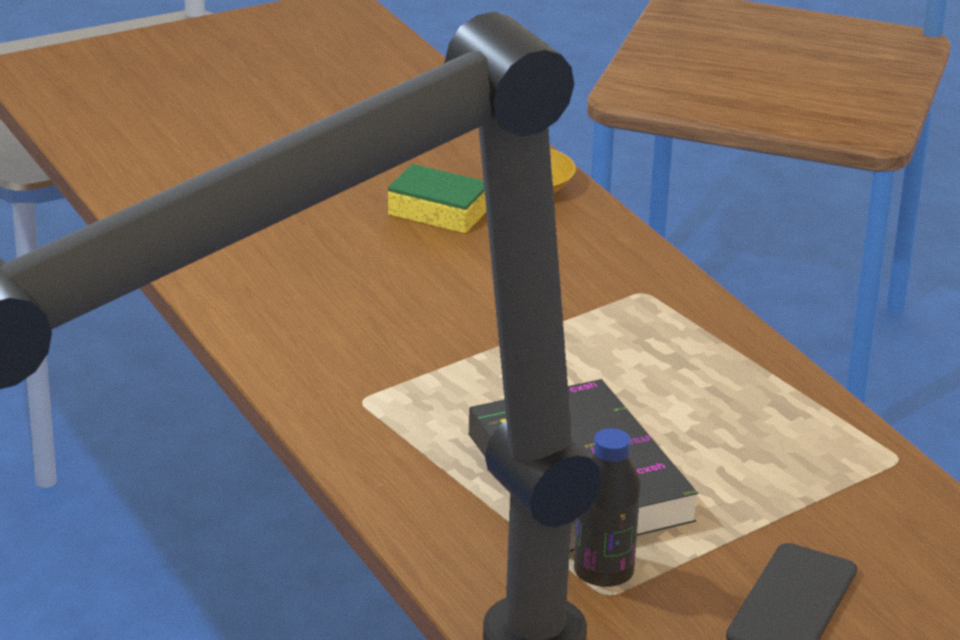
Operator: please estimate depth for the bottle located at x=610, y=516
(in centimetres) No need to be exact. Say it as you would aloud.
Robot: Two hundred five centimetres.
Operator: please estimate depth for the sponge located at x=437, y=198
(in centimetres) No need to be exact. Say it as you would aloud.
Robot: Two hundred sixty centimetres.
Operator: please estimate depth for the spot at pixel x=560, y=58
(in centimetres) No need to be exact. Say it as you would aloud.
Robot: One hundred sixty-eight centimetres.
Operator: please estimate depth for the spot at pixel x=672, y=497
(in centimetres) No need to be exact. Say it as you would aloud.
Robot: Two hundred fifteen centimetres.
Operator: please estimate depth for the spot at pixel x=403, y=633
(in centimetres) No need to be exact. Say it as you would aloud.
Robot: Three hundred two centimetres.
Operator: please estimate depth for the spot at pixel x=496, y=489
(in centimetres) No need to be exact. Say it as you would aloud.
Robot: Two hundred twenty-one centimetres.
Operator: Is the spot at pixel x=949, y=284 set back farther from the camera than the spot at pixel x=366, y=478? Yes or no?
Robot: Yes.
